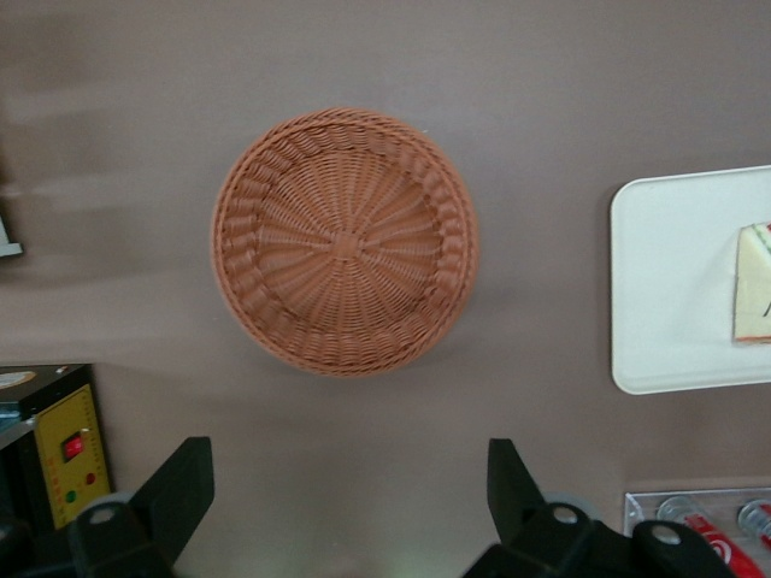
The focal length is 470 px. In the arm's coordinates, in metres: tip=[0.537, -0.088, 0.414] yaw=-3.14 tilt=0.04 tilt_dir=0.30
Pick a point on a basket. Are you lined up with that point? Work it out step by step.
Basket: at (276, 194)
Where the gripper would land: (388, 279)
Gap right in the image ≈ -0.129 m
Gap up in the image ≈ 0.101 m
Image right, in the arm's axes = (cos(yaw), sin(yaw)) = (cos(-3.14), sin(-3.14)) = (-1.000, -0.002)
Image up, in the arm's axes = (-sin(yaw), cos(yaw)) = (0.002, -1.000)
Move = gap right × image right + gap up × image up = -0.129 × (-1.000, -0.002) + 0.101 × (0.002, -1.000) = (0.129, -0.101) m
New position = tip + move = (0.537, -0.088) + (0.129, -0.101) = (0.666, -0.189) m
Distance to move = √(0.129² + (-0.101)²) = 0.164 m
Lined up (within 0.02 m)? 0.164 ≥ 0.02, so no
